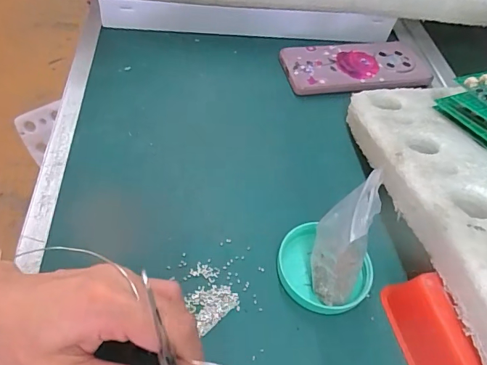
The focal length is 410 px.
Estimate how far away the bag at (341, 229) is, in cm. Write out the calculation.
Opposite edges: (375, 169), (332, 306)
Physical size ~ 9.4 cm
Size in the image = sqrt((375 - 332)**2 + (306 - 169)**2) = 144 px
Depth = focal length * physical size / size in the image = 410 * 9.4 / 144 = 26.8 cm
